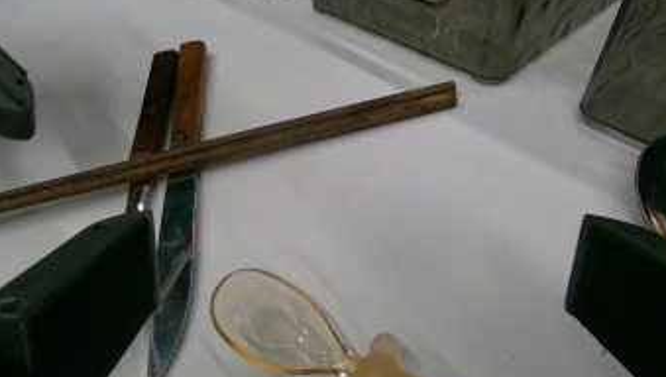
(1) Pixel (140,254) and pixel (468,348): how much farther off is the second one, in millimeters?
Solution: 53
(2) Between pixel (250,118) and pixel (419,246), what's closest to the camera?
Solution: pixel (419,246)
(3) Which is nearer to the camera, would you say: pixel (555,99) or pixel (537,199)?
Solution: pixel (537,199)
